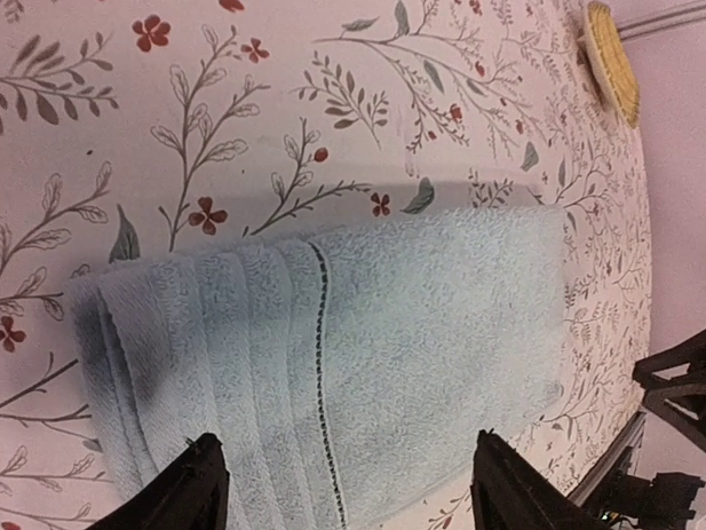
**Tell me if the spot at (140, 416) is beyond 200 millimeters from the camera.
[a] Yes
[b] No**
b

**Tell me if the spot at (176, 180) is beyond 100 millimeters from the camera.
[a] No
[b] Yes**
b

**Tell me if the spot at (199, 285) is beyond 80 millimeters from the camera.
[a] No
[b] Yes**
b

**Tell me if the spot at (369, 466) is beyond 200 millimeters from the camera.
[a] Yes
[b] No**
b

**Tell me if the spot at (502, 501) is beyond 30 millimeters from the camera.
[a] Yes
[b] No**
a

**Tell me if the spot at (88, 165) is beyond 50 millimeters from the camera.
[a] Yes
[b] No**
a

